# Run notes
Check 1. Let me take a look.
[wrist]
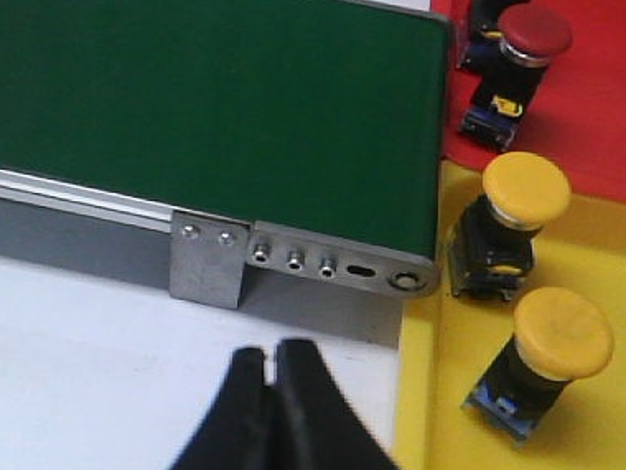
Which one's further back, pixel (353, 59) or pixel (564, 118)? pixel (564, 118)
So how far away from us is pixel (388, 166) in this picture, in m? 0.358 meters
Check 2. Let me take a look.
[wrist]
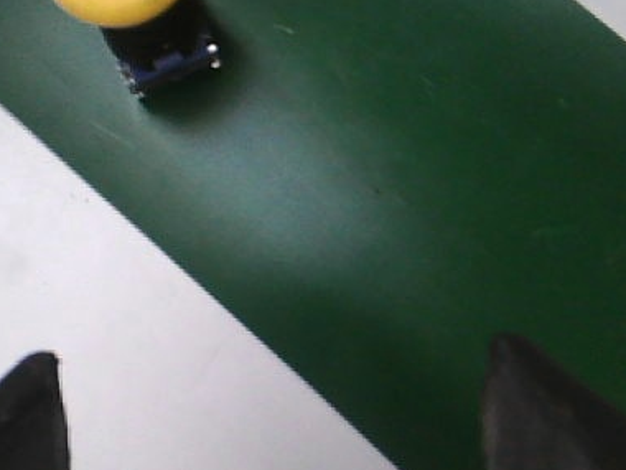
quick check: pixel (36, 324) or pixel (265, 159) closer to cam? pixel (265, 159)
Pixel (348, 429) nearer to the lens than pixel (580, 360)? no
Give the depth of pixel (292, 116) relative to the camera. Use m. 0.255 meters
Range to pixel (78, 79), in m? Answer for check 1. 0.358 meters
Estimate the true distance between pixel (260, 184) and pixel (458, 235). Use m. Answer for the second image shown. 0.063 meters
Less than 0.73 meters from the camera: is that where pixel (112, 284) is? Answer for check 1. yes
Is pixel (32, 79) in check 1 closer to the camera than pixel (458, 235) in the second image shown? no
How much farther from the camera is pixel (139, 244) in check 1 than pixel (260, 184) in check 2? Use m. 0.142 meters
